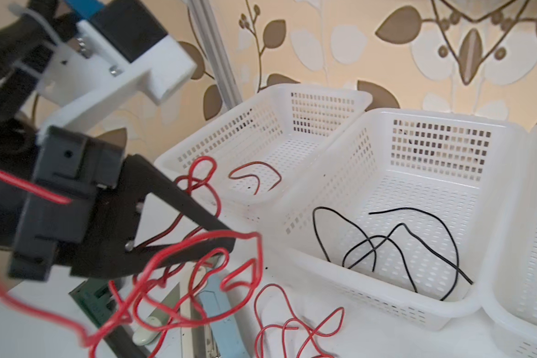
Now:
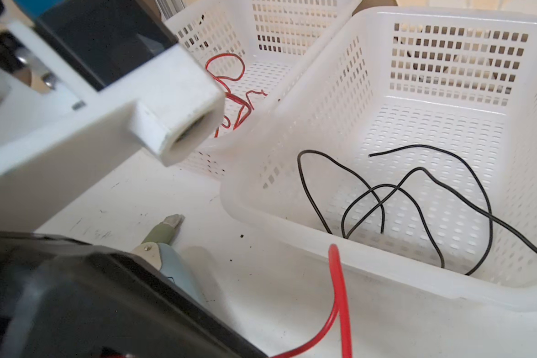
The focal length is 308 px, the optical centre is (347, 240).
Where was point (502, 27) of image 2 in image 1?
[472, 126]
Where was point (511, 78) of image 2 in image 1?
[481, 162]
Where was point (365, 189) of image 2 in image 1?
[364, 238]
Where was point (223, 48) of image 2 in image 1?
[266, 129]
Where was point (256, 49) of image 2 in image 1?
[291, 130]
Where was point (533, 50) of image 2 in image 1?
[494, 143]
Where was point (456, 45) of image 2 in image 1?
[439, 136]
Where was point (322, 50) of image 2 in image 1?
[337, 138]
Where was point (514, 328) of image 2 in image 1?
[468, 348]
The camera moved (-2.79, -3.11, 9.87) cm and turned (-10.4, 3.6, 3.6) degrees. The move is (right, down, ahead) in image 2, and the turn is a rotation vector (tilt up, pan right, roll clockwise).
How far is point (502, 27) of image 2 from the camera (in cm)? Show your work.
In image 1: (472, 126)
Lens distortion: small, but non-square pixels can throw off triangulation
Estimated depth ~ 36.0 cm
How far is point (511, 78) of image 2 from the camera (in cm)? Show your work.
In image 1: (481, 162)
Lens distortion: small, but non-square pixels can throw off triangulation
Estimated depth ~ 38.6 cm
